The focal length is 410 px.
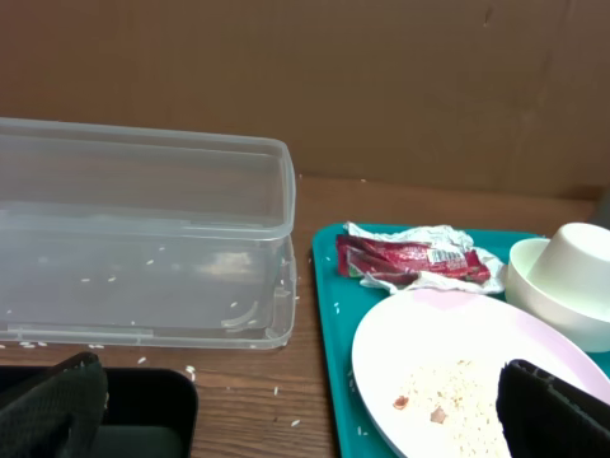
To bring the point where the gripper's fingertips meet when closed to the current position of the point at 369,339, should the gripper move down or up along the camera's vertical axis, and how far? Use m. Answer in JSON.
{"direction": "down", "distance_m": 0.048}

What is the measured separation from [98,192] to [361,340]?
1.029ft

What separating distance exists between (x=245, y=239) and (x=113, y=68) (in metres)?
0.42

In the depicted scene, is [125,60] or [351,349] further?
[125,60]

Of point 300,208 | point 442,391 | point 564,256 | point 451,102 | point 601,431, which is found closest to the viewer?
point 601,431

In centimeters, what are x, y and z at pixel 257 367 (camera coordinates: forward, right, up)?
(30.2, -3.5, -10.1)

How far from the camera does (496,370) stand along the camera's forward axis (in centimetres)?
31.1

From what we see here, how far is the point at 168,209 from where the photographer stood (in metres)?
0.45

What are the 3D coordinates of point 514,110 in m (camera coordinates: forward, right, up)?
(0.575, 0.292, 0.166)

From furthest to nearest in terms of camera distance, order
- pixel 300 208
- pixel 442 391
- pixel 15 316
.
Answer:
pixel 300 208 > pixel 15 316 > pixel 442 391

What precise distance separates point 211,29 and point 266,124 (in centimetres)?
13.7

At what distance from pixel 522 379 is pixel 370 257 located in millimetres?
298

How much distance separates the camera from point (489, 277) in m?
0.36

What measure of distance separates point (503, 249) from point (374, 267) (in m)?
0.19

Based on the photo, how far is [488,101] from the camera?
568mm

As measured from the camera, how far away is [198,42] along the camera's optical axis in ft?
1.73

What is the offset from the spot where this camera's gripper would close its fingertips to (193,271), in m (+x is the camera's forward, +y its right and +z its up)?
(0.193, -0.076, 0.004)

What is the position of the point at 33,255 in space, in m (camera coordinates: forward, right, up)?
(0.273, -0.182, -0.017)

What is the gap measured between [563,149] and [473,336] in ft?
1.37

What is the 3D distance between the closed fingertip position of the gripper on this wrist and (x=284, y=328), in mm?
244

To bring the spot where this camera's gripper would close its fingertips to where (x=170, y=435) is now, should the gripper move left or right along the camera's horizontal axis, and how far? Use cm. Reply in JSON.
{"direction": "left", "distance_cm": 8.0}

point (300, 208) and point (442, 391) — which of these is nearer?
point (442, 391)

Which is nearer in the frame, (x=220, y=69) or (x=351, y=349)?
(x=351, y=349)

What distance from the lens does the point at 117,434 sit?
24.4 centimetres

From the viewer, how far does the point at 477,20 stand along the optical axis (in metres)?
0.52

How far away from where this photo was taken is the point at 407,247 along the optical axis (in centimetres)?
39.9

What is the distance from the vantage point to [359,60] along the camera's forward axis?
21.22 inches
